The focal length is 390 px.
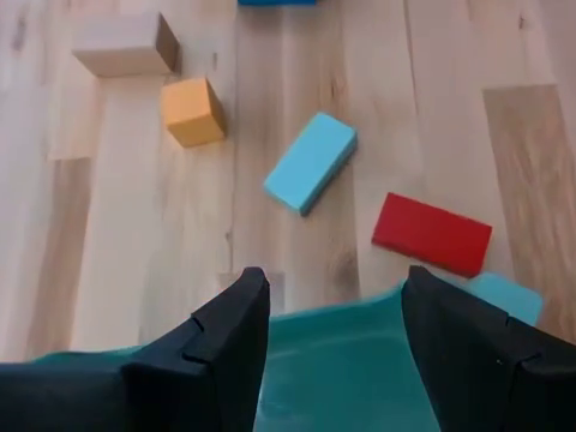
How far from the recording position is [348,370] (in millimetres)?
209

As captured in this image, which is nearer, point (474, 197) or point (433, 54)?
point (474, 197)

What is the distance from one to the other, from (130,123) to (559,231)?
0.28 meters

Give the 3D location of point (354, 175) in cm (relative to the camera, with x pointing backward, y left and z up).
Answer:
(-24.3, -4.2, 2.5)

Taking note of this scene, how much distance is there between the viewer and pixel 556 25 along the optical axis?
255mm

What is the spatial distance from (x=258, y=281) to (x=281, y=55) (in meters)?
0.22

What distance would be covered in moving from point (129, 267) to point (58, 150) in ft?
0.34

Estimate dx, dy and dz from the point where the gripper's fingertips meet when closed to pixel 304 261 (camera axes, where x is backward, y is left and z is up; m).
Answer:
(-0.122, 0.003, -0.007)

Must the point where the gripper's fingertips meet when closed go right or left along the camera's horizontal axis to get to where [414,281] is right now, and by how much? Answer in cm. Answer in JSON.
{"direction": "right", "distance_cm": 1.8}

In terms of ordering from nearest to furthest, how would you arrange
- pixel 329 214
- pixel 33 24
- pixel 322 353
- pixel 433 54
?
pixel 322 353 → pixel 329 214 → pixel 433 54 → pixel 33 24

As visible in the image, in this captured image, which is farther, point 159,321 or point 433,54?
point 433,54

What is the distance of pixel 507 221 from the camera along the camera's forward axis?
0.730 ft

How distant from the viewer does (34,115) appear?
288mm

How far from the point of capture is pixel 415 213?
0.710 ft

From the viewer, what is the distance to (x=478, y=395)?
0.222 feet

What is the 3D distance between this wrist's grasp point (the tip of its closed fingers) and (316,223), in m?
0.13

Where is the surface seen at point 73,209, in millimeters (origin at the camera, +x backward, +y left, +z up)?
(-261, 143, 4)

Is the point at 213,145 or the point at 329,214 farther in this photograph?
the point at 213,145

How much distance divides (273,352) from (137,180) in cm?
14.3

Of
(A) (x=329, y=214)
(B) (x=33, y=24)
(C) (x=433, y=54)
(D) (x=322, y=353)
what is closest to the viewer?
(D) (x=322, y=353)

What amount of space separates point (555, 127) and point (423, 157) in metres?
0.08

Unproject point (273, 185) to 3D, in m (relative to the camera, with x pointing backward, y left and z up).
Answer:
(-0.232, 0.009, 0.018)

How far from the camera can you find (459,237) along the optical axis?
0.21 meters

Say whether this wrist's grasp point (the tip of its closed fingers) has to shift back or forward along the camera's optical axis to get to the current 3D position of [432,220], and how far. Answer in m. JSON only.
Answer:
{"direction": "forward", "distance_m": 0.105}

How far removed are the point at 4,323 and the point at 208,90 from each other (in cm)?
19.3

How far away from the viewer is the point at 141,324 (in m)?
0.23

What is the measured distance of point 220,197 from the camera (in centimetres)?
25.1
